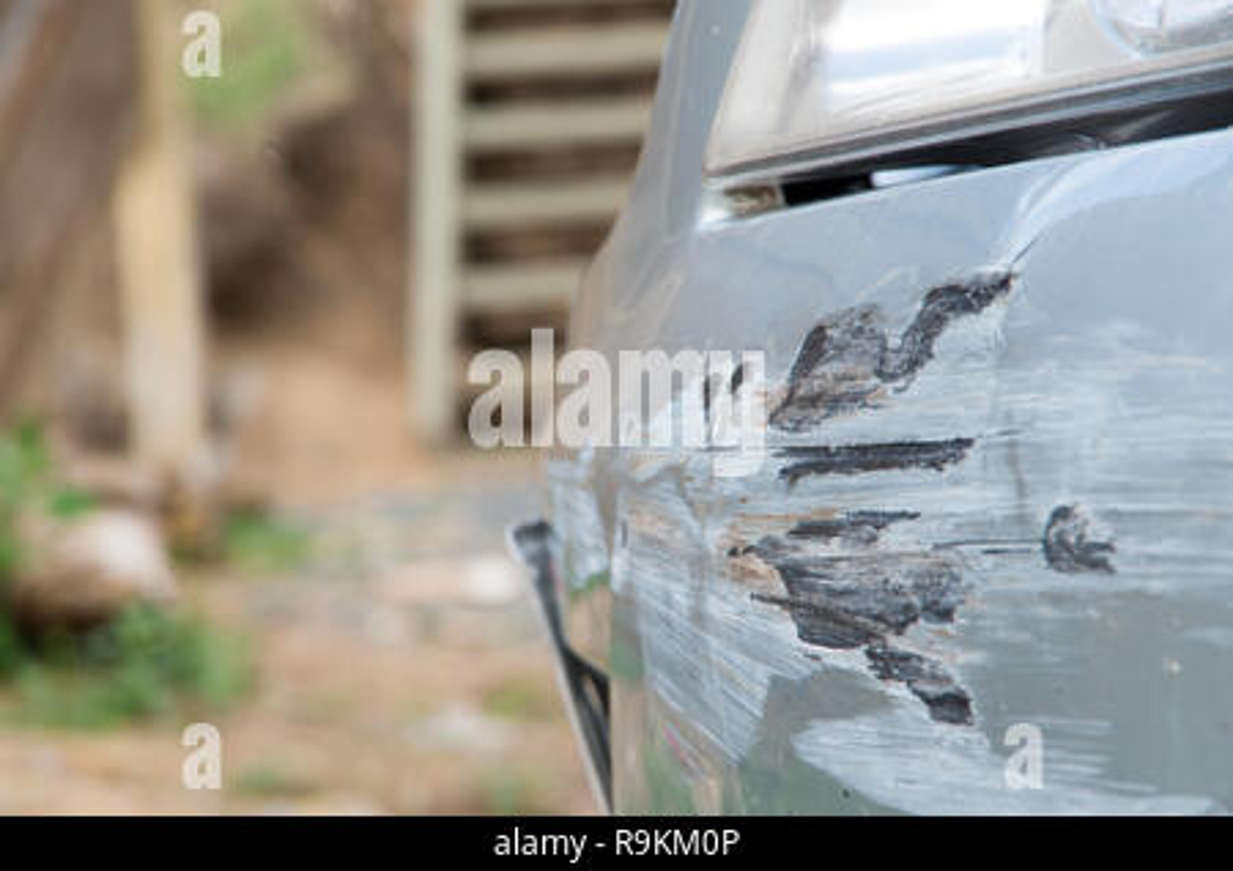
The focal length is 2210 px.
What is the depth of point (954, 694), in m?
2.188
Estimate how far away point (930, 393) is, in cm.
219.9
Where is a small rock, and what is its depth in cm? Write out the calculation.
Location: (94, 571)
Edges: (12, 601), (165, 549)
Span in the image = sqrt((165 - 12)**2 + (601 - 549)**2) = 162 px
Actual span ~ 32.0 cm
Depth = focal length * actual span / span in the image = 2210 * 32.0 / 162 = 436.5 cm
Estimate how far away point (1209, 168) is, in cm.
214.3
